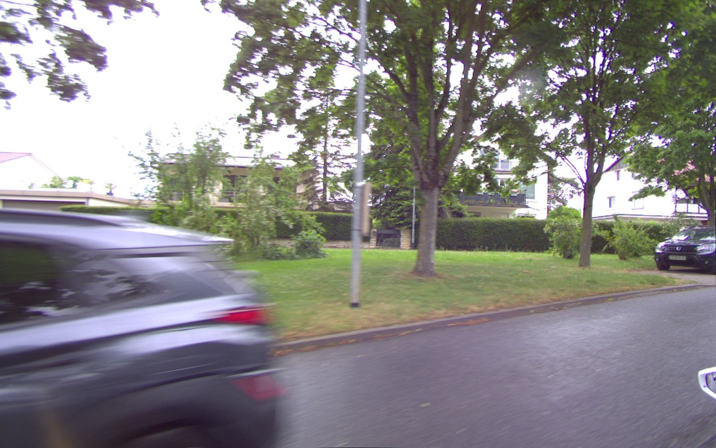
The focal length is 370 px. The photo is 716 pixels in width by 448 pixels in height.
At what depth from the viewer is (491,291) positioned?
7525mm

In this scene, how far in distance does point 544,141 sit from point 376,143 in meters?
6.93

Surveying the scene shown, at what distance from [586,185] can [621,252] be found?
556 centimetres

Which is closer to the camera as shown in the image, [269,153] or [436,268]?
[436,268]

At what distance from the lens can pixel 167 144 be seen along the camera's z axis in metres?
14.6

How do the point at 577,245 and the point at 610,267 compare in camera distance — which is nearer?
the point at 610,267

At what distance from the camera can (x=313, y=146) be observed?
11068 millimetres

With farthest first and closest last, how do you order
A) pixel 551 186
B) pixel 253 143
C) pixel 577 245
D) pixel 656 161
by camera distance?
pixel 551 186, pixel 656 161, pixel 577 245, pixel 253 143

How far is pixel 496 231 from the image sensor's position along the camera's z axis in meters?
22.2

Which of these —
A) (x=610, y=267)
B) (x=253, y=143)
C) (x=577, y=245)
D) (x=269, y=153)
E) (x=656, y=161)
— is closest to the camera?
(x=253, y=143)

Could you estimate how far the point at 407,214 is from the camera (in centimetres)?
2185

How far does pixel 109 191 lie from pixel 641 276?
34.8m

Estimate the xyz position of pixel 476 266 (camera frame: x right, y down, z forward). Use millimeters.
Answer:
(3598, 1180, 11409)

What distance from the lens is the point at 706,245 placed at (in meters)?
12.5

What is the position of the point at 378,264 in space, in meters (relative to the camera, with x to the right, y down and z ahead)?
(0.49, 1.02, 10.22)

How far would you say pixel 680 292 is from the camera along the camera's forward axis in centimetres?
872

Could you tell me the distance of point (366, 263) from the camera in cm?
1080

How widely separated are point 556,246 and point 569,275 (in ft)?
26.7

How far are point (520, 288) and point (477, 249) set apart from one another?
10.6 meters

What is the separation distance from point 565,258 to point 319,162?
56.4 ft

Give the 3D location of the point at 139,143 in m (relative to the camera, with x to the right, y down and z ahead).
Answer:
(-7.92, -2.86, 13.11)

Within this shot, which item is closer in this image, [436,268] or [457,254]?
[436,268]

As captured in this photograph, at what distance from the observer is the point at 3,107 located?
767 centimetres
